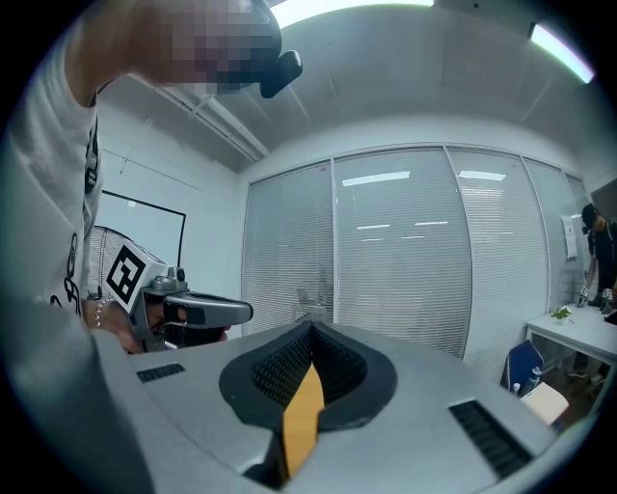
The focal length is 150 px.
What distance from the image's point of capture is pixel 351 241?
1.229 m

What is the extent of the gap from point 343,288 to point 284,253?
672 mm

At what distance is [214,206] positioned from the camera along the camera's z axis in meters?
1.634

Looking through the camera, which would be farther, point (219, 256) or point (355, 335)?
point (219, 256)

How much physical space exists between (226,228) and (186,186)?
71.0cm

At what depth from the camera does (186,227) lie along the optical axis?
1.333 metres

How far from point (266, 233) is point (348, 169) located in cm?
111.2

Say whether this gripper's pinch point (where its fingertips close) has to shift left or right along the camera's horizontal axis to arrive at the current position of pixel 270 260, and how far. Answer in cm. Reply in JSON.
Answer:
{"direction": "left", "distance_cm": 41.9}

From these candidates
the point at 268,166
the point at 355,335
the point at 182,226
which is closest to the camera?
the point at 355,335

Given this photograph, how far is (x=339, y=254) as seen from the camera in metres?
1.252

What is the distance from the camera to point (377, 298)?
3.528 feet

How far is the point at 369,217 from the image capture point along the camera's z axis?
1.192 meters

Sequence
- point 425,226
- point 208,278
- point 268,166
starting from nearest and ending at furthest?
point 425,226, point 208,278, point 268,166

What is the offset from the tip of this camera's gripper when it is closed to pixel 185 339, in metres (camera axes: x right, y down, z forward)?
(-0.140, 0.053, 0.018)

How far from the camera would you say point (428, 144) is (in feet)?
3.287

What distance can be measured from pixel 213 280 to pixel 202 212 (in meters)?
0.828

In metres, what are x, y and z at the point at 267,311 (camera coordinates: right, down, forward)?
(-0.455, 0.663, 1.457)

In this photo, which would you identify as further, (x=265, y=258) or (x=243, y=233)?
(x=243, y=233)

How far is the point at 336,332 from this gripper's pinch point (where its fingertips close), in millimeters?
32

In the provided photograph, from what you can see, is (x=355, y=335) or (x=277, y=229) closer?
(x=355, y=335)

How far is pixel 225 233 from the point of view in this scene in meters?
1.752

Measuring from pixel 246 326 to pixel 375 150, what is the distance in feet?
7.853

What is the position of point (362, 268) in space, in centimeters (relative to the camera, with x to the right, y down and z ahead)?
(42.9, 16.3, 116.2)

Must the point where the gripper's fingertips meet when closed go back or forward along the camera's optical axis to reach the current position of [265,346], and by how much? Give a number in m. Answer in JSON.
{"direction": "back", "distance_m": 0.040}

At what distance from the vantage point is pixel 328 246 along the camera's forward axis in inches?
51.30

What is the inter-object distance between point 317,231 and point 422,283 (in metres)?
0.999

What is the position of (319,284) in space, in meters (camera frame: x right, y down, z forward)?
(0.085, 0.315, 1.285)
